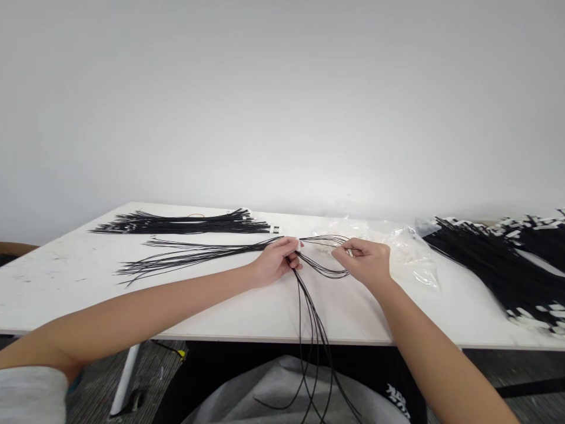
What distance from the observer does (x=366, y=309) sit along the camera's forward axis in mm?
303

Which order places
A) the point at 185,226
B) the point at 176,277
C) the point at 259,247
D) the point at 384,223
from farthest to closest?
the point at 384,223 > the point at 185,226 > the point at 259,247 > the point at 176,277

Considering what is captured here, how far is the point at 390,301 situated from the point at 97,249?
0.539 metres

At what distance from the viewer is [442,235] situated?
0.502 metres

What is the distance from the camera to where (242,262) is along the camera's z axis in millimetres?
382

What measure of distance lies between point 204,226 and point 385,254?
40.8 cm

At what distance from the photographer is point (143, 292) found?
25.3cm

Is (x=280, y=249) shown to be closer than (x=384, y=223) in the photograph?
Yes

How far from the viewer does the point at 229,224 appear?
1.611 feet

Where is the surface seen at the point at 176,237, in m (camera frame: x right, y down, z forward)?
(-0.242, 0.078, 0.433)

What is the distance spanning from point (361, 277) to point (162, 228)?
0.452 metres

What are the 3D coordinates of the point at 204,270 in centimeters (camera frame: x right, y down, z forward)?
(-14.5, 14.5, 35.0)

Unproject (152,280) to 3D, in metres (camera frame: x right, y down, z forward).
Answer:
(-0.220, 0.153, 0.321)

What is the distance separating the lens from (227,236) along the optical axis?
446 mm

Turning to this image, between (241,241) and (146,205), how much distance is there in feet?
1.152

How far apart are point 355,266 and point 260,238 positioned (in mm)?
240

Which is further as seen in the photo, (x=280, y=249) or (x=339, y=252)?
(x=280, y=249)

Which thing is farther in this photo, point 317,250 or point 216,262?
point 317,250

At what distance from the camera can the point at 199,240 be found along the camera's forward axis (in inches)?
16.89

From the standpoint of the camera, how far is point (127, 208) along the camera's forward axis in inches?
21.06

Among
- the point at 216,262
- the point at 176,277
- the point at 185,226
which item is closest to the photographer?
the point at 176,277

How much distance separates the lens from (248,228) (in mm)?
481

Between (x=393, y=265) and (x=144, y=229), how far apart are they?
1.862 ft
